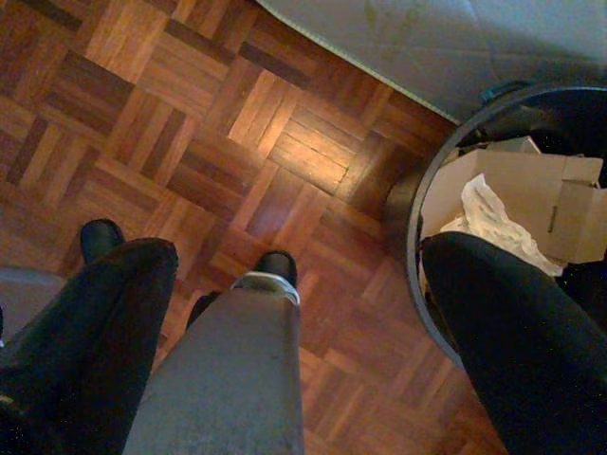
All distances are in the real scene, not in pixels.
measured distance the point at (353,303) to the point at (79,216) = 18.2 in.
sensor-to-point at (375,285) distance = 24.5 in.
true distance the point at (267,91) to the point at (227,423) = 21.0 in.
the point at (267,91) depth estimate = 23.2 in.
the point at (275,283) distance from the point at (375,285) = 8.4 in.
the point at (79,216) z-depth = 24.1 in.
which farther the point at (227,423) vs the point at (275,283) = The point at (275,283).
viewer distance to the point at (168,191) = 24.0 in.
